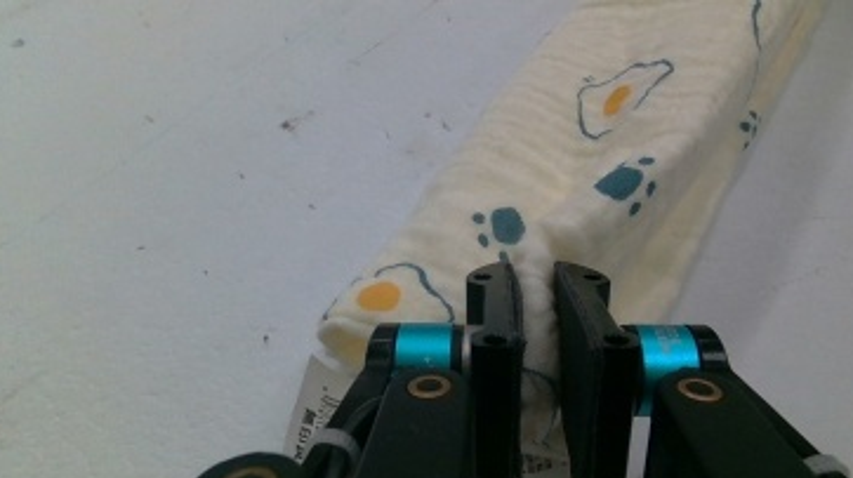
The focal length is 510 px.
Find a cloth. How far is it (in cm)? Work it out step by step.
Pixel: (585, 180)
Edges: (483, 115), (691, 259)
Span in pixels = √((691 − 483)² + (259 − 115)²) = 253 px
True span ≈ 8.5 cm
Depth = focal length × true span / span in pixels = 510 × 8.5 / 253 = 17.1 cm
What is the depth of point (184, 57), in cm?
21.7
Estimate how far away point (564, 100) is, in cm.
18.5
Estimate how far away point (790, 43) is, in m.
0.193
